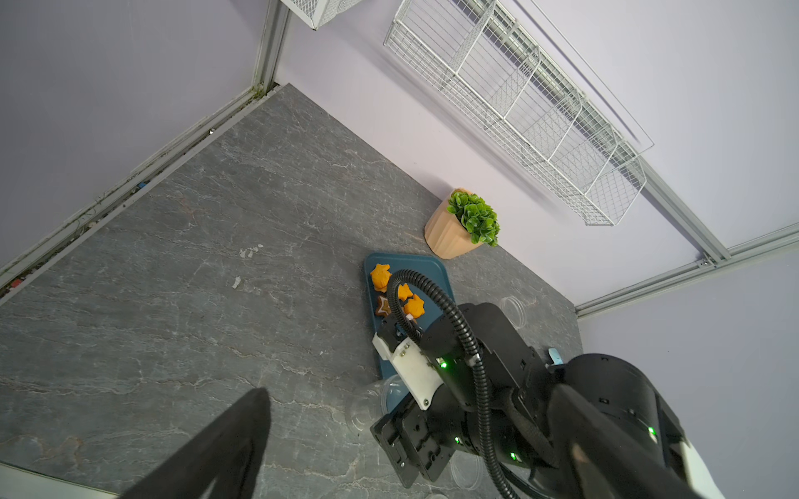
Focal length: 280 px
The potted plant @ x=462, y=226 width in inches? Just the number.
6.5
